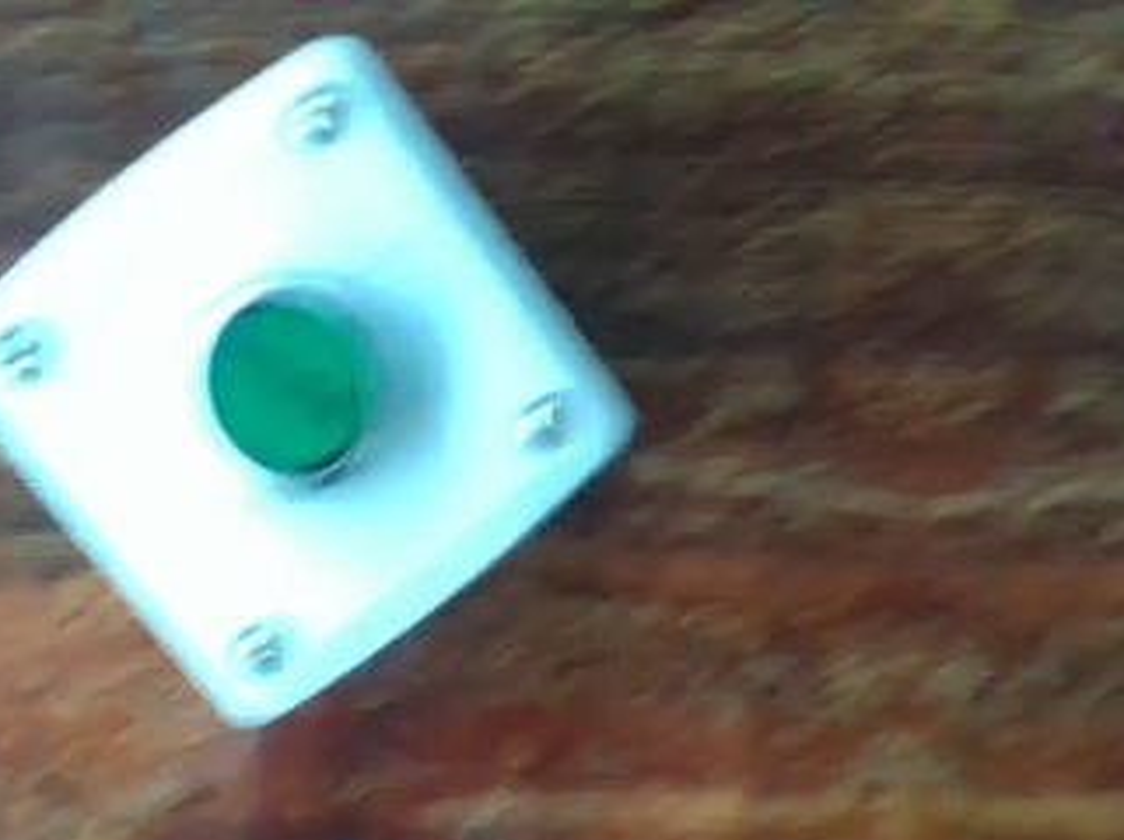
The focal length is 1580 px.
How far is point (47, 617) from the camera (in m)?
0.297
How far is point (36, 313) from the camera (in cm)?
22.0
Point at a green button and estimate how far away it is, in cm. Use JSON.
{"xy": [288, 383], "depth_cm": 21.2}
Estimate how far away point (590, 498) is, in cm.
30.4
